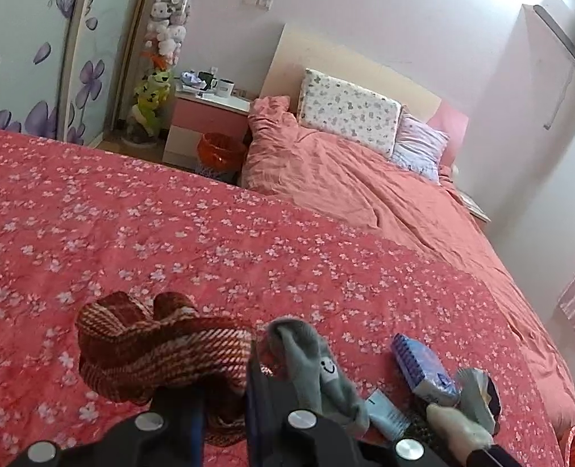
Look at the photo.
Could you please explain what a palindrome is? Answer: A palindrome is a word or phrase that reads the same forwards and backwards, such as "level".
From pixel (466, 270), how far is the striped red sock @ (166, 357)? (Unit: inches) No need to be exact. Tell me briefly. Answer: Roughly 58 in.
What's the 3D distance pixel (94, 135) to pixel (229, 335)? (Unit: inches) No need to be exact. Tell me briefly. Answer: That's roughly 81 in.
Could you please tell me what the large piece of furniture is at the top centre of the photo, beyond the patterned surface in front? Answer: A bed with pillows
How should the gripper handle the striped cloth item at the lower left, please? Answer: Pinch a raised fold of the fabric gently and lift it slowly so that it doesn't snag or slip.
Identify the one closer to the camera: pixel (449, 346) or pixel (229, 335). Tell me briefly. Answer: Pixel (229, 335) is closest.
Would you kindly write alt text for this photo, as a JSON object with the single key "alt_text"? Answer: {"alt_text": "A bedroom seen from a gripper's camera, with fabric items and small packages on a red patterned surface in the foreground."}
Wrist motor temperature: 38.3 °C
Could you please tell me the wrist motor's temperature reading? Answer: The wrist motor's temperature reading is 38.3 °C.
